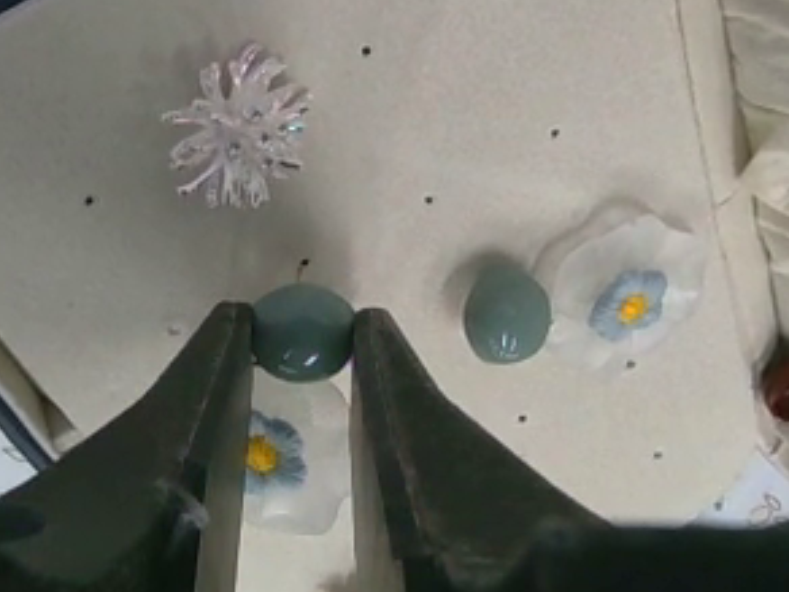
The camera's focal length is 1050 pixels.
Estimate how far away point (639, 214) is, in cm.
16.0
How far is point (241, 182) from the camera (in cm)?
13.7
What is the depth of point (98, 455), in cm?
9.2
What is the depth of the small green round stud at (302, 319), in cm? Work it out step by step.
Physical size: about 1.3 cm
Edges: (302, 285), (302, 382)
Apparent size = 382 - 285 = 97 px
Depth = focal length * physical size / apparent size = 1050 * 1.3 / 97 = 14.1 cm
